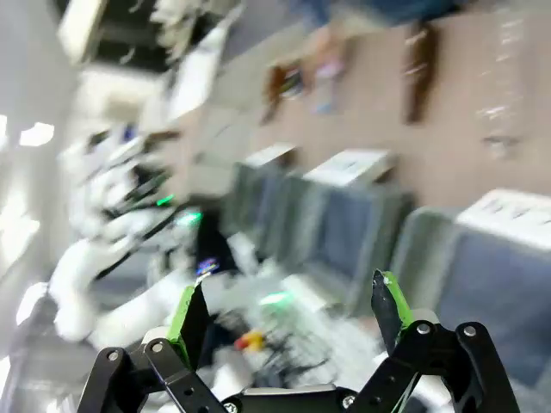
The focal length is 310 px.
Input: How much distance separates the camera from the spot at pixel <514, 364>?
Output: Roughly 297 mm.
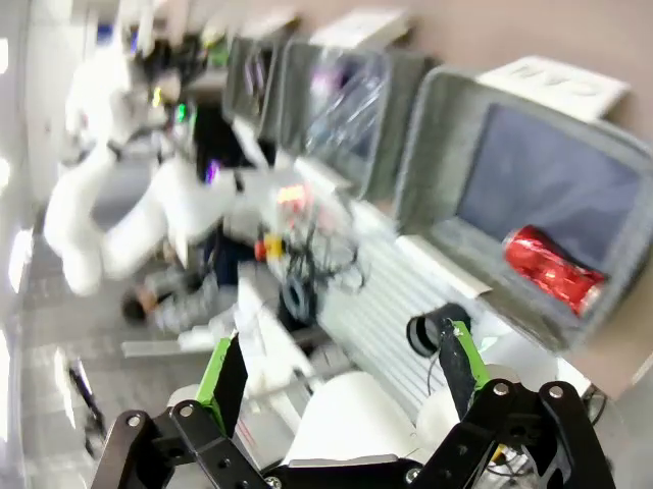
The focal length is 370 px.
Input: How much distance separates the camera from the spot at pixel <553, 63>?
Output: Roughly 327 mm.
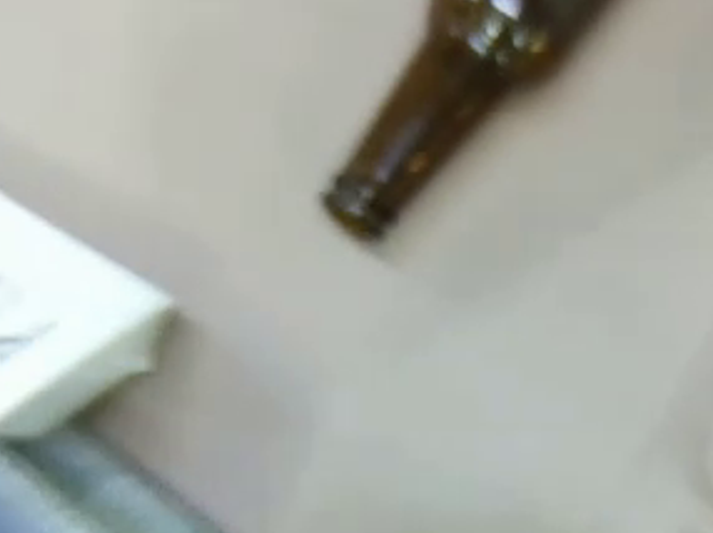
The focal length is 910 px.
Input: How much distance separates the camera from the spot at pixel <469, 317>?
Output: Roughly 323 mm.
